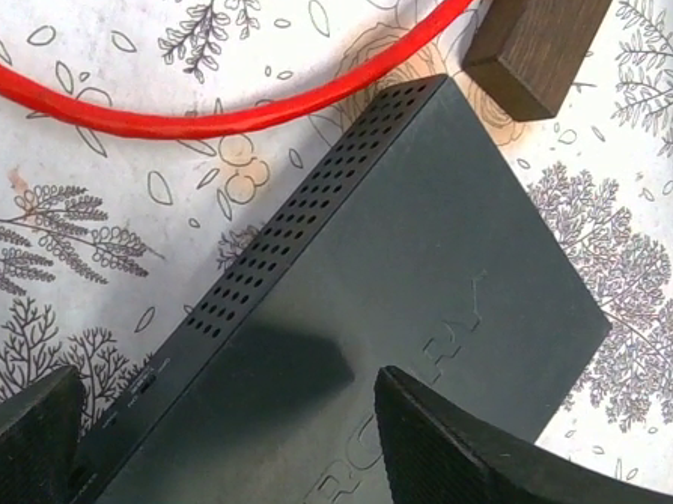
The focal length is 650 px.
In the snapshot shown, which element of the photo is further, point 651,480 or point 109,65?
point 651,480

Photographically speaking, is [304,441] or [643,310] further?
[643,310]

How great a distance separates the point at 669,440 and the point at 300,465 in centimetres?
19.6

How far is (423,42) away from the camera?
178mm

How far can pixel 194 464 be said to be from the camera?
0.133 meters

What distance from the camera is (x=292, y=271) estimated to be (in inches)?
5.65

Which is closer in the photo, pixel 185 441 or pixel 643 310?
pixel 185 441

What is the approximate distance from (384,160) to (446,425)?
0.070 m

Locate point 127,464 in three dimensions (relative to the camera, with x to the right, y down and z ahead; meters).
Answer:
(-0.043, 0.043, 0.125)

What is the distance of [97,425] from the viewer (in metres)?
0.145

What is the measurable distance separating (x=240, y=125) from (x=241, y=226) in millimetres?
26

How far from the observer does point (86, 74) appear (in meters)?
0.140

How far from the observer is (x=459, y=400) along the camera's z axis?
174 millimetres

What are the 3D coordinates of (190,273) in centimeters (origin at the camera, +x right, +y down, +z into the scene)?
(-3.7, 0.5, 15.8)

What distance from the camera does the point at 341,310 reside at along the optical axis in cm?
15.1

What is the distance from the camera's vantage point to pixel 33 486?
0.341 feet

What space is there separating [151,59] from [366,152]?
0.056 m

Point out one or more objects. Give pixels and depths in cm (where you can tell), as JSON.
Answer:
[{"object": "brown wooden block", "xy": [545, 14], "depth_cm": 19.8}, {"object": "switch", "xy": [350, 375], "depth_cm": 15.4}, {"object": "red cable", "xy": [154, 127]}]
